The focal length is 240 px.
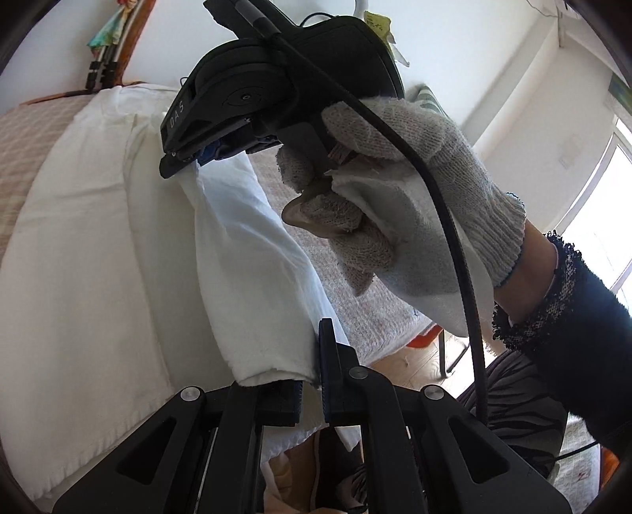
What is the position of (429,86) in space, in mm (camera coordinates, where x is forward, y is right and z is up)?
(698, 476, 705)

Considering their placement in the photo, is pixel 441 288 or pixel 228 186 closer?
pixel 441 288

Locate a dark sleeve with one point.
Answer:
(573, 316)

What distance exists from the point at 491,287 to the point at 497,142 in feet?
5.454

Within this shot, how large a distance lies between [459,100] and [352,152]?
4.088ft

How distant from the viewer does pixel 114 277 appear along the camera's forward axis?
0.358 feet

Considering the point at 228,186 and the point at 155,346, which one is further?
the point at 228,186

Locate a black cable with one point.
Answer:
(446, 222)

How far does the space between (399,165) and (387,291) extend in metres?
0.184

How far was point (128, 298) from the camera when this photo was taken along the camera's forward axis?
10.7cm

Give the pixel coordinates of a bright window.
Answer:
(608,206)

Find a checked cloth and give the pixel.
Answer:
(24, 158)

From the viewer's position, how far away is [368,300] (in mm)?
217

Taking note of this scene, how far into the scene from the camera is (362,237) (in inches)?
3.72

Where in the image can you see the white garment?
(91, 245)

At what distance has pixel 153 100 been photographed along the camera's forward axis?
0.915 feet

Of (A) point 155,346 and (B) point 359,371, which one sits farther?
(A) point 155,346

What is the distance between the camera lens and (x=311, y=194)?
3.90 inches

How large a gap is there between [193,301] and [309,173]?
97mm

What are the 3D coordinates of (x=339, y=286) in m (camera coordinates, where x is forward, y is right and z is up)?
(0.204, 0.024, -0.020)

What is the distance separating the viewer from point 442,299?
0.289 ft

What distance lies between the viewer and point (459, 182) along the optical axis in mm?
71
